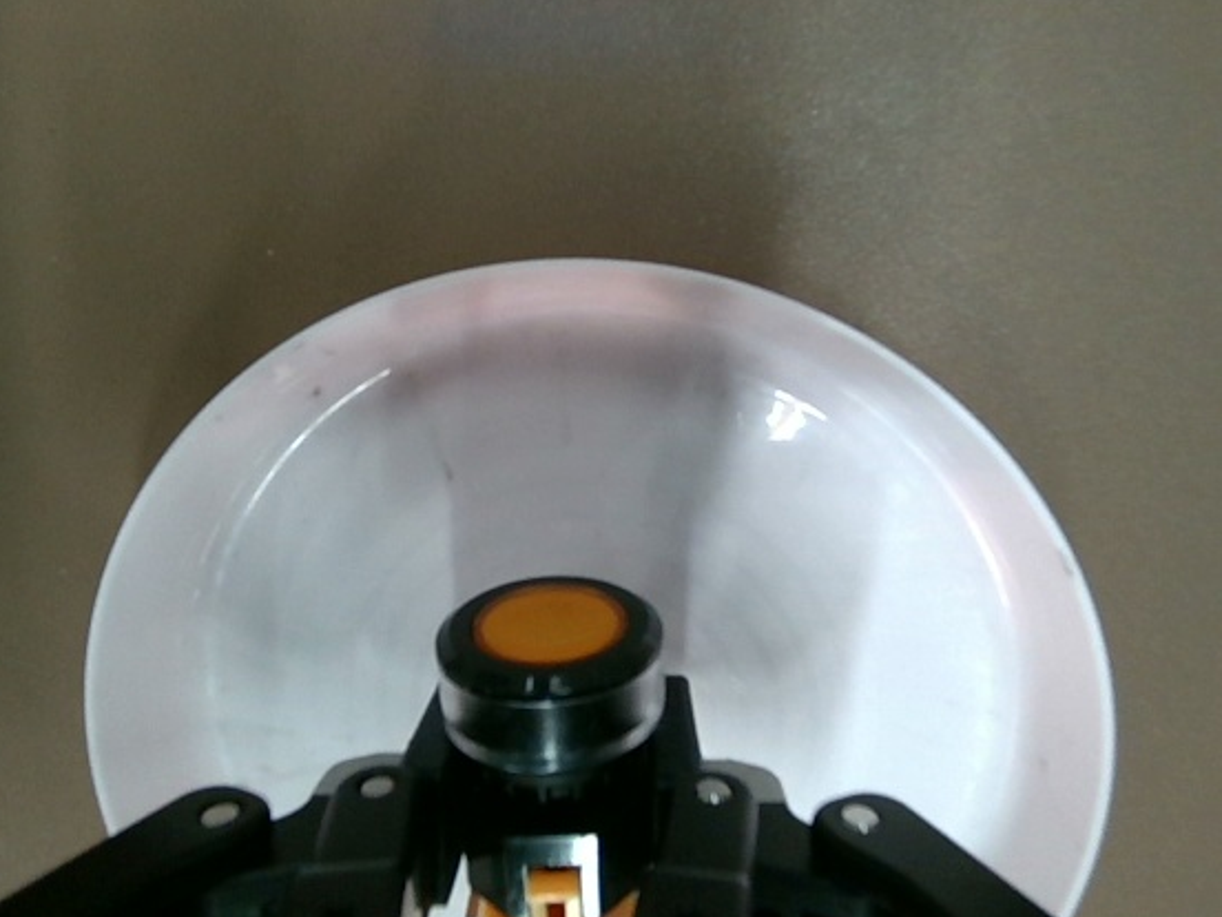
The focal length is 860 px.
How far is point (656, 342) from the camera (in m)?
0.150
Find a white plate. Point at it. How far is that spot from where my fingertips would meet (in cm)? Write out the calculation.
Where the fingertips would meet: at (571, 727), depth ≈ 16.4 cm
White plate: at (674, 435), depth ≈ 15.5 cm
Forward = object depth - fingertip depth = 15.5 - 16.4 = -0.9 cm
Right of the fingertips ≈ 1.9 cm
Down from the fingertips ≈ -5.6 cm
Straight-line distance = √(forward² + right² + down²) = √((-0.9)² + 1.9² + (-5.6)²) = 6.0 cm
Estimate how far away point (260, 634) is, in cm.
16.8
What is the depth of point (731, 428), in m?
0.153
